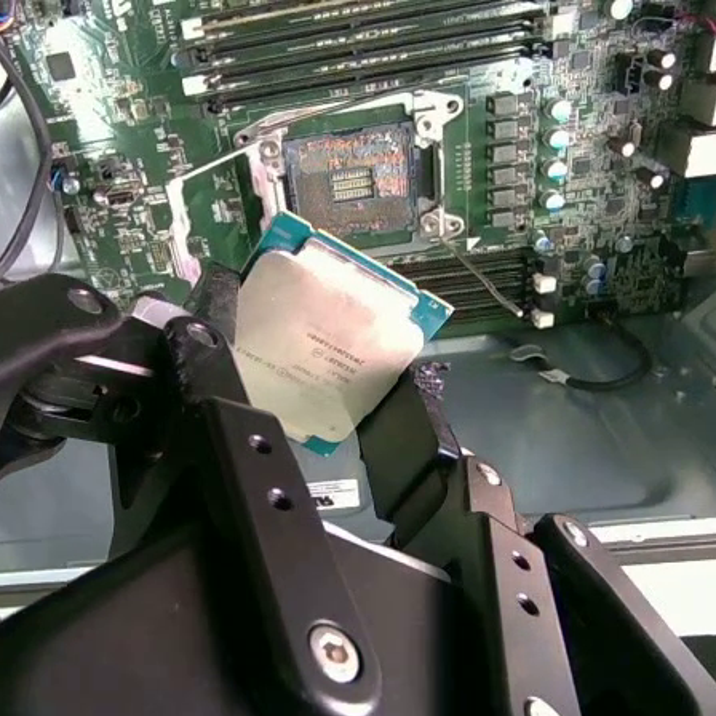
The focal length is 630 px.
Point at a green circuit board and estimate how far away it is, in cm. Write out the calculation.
Pixel: (155, 88)
Edges: (56, 166), (664, 166)
Size in the image = 664 − 56 = 608 px
Actual size ≈ 27.9 cm
Distance from the camera = focal length × actual size / size in the image = 630 × 27.9 / 608 = 28.9 cm
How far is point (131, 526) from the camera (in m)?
0.10
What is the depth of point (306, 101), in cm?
27.8
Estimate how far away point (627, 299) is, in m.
0.32
